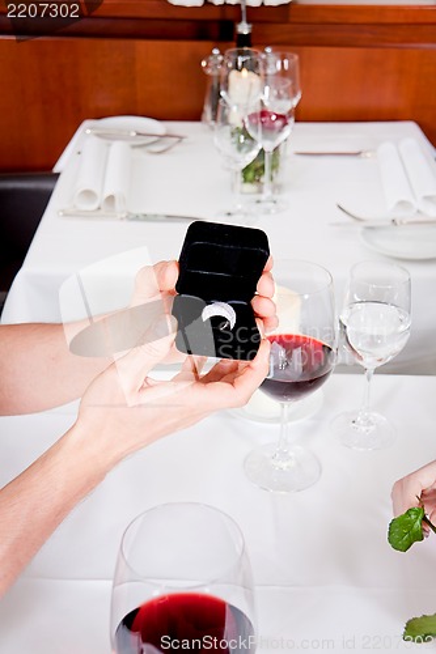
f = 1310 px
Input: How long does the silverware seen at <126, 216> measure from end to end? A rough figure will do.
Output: 21 cm
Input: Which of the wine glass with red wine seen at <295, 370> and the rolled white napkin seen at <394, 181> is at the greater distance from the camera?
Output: The rolled white napkin
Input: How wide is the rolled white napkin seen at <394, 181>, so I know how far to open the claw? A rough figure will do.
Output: 4 cm
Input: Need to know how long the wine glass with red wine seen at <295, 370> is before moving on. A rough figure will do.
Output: 23 cm
